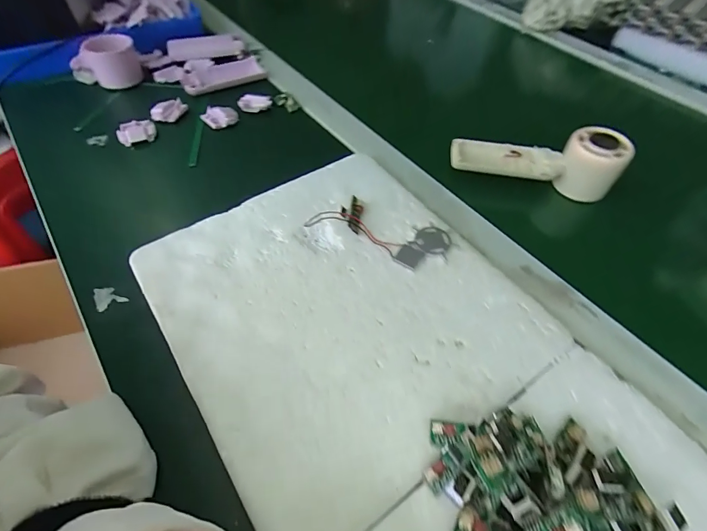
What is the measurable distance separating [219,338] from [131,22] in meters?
0.47

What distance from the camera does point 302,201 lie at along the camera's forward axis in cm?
35.5

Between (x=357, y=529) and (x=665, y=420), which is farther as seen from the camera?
(x=665, y=420)

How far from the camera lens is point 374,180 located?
0.38 metres

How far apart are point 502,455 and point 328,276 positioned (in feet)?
0.57

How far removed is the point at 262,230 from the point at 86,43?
358 mm

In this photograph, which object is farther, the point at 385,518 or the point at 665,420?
the point at 665,420

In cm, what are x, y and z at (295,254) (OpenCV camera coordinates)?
(-5.0, -0.9, 32.5)

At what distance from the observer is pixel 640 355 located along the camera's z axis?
0.942ft

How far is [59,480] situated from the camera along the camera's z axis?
7.55 inches

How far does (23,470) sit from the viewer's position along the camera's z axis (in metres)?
0.19

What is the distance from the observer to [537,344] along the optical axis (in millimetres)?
280

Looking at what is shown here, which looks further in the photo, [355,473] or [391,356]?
[391,356]

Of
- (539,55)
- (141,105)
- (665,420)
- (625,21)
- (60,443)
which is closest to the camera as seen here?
(60,443)

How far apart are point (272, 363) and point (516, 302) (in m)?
0.20

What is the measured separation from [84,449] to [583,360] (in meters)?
0.32

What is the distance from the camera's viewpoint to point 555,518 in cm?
18.9

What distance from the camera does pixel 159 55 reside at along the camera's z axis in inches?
19.88

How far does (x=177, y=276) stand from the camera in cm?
30.9

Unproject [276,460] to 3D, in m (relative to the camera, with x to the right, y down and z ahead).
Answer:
(-0.047, 0.118, 0.230)

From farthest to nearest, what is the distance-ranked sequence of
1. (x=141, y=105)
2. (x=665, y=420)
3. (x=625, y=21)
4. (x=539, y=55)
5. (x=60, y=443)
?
1. (x=539, y=55)
2. (x=625, y=21)
3. (x=141, y=105)
4. (x=665, y=420)
5. (x=60, y=443)

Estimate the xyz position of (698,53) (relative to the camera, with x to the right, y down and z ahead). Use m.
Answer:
(0.498, -0.306, 0.547)

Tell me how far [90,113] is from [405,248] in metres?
0.42
